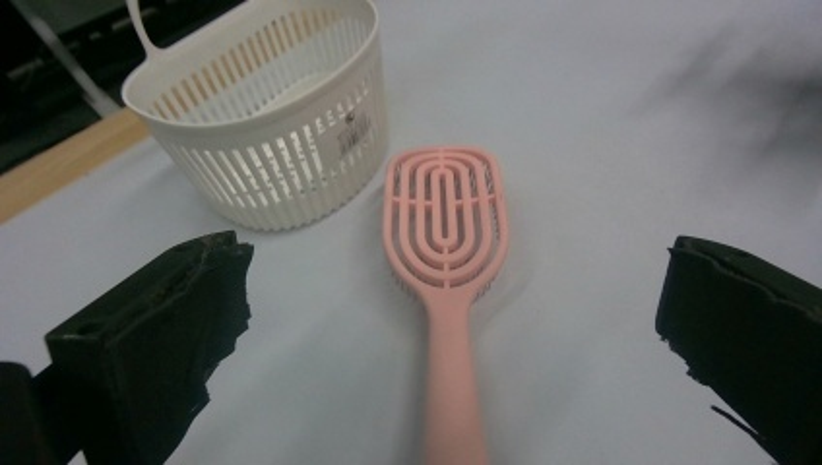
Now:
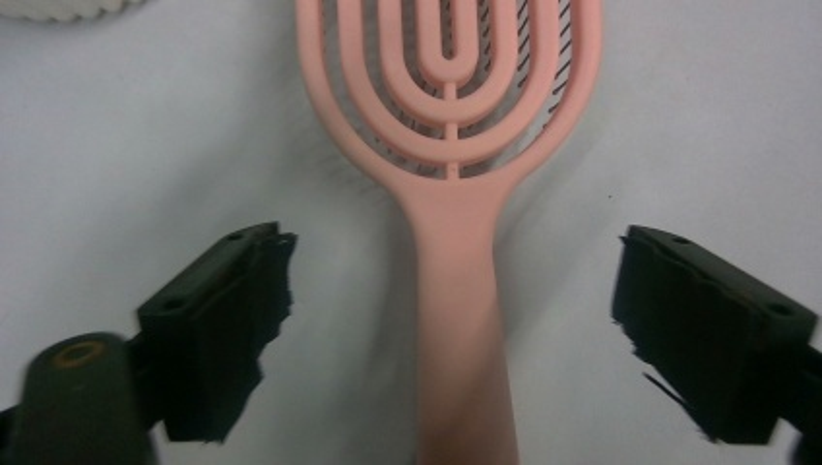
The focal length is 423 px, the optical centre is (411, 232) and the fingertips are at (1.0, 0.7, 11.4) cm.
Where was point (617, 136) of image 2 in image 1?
[540, 282]
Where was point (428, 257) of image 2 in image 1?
[434, 323]
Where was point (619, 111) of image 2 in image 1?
[539, 271]
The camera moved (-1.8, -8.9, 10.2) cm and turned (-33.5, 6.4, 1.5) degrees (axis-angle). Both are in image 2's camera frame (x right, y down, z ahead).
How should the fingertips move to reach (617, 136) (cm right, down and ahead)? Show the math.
In image 1: (540, 282)
Lens distortion: small
Corrected for the turn = (540, 282) rotated by (33.5, -6.4, -1.5) degrees = (498, 18)
Shift in x = 498 - 617 = -119 px
Pixels from centre = 498 - 411 = 87 px
Depth = (focal length * move right - pixels from centre * move ahead) / shift = (423 * (-1.8) - 87 * 10.2) / (-119) = (-761.4 - 887.4) / (-119) = -1648.8 / (-119) = 13.9 cm
Right of the camera = (x - centre x) * depth / focal length = (617 - 411) * 13.9 / 423 = 6.8 cm
Down from the camera = (y - centre y) * depth / focal length = (136 - 232) * 13.9 / 423 = -3.2 cm
Offset = (right, down, depth) - fingertips = (6.8, -3.2, 13.9) - (1.0, 0.7, 11.4) = (5.8, -3.9, 2.5) cm
Between the fingers? no
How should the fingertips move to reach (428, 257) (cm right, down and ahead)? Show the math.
In image 1: (434, 323)
Lens distortion: small
Corrected for the turn = (434, 323) rotated by (33.5, -6.4, -1.5) degrees = (384, 66)
Shift in y = 66 - 257 = -191 px
Pixels from centre = 66 - 232 = -166 px
Depth = (focal length * move down - pixels from centre * move ahead) / shift = (423 * (-8.9) - (-166) * 10.2) / (-191) = (-3764.7 - (-1693.2)) / (-191) = -2071.5 / (-191) = 10.8 cm
Right of the camera = (x - centre x) * depth / focal length = (428 - 411) * 10.8 / 423 = 0.4 cm
Down from the camera = (y - centre y) * depth / focal length = (257 - 232) * 10.8 / 423 = 0.6 cm
Offset = (right, down, depth) - fingertips = (0.4, 0.6, 10.8) - (1.0, 0.7, 11.4) = (-0.6, -0.1, -0.6) cm
Between the fingers? yes
